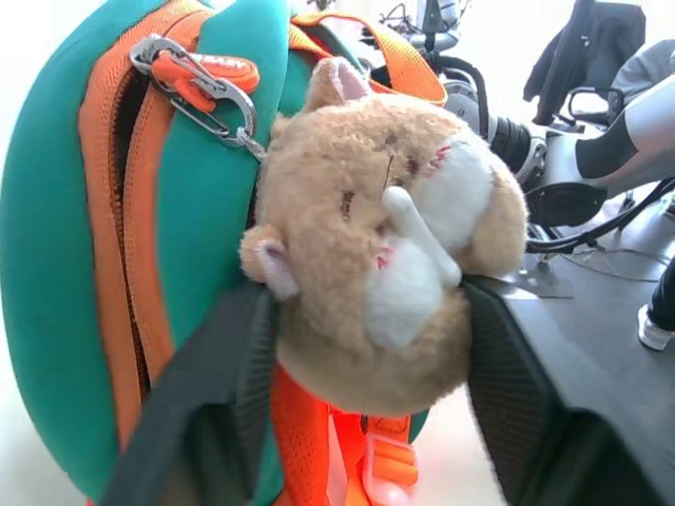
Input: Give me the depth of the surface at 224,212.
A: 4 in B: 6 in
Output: A
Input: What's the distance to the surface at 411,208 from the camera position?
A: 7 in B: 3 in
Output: B
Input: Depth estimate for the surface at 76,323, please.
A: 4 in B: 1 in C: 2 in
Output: A
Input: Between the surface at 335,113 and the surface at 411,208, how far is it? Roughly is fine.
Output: 1 in
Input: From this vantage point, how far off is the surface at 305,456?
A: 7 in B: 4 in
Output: B
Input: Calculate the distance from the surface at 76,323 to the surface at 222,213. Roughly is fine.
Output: 2 in
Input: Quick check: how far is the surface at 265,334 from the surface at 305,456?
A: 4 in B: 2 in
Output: B
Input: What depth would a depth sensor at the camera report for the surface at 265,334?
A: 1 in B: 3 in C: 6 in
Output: B
